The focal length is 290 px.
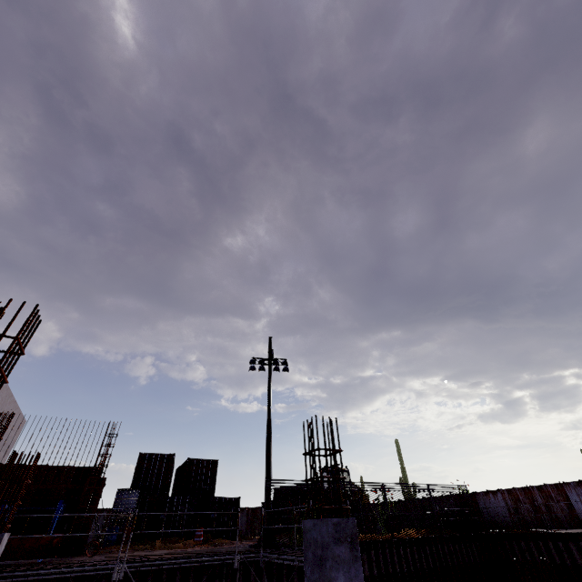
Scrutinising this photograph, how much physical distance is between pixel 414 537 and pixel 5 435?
39.4 metres

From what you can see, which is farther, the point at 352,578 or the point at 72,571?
the point at 72,571

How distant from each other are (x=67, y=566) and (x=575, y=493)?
25675 millimetres

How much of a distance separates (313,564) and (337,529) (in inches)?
22.1

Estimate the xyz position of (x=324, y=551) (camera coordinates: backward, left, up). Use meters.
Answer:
(-4.05, -0.46, -3.62)

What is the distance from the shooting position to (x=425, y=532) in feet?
62.6

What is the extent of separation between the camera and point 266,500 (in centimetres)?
1495

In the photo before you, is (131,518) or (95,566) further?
(131,518)

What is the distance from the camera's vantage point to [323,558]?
4023 mm

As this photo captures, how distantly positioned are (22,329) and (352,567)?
18.2 ft

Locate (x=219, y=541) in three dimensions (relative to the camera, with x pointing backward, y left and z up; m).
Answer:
(-17.91, 4.39, -15.42)

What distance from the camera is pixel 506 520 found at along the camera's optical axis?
19922 mm

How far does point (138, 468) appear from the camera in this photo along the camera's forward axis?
20.3 meters

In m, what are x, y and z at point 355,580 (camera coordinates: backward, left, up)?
(-4.00, -0.88, -3.98)

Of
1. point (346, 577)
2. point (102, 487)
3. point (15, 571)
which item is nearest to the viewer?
point (346, 577)

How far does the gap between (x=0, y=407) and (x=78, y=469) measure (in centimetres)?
2013

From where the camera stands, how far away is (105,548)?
44.7ft

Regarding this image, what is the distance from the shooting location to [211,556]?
10.6m

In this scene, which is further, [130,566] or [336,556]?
[130,566]

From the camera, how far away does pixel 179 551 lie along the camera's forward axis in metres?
12.5

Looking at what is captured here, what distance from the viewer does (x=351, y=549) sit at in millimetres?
4199

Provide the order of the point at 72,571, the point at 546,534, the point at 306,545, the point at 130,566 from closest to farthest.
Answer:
1. the point at 306,545
2. the point at 72,571
3. the point at 130,566
4. the point at 546,534

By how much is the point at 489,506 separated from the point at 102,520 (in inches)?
1159
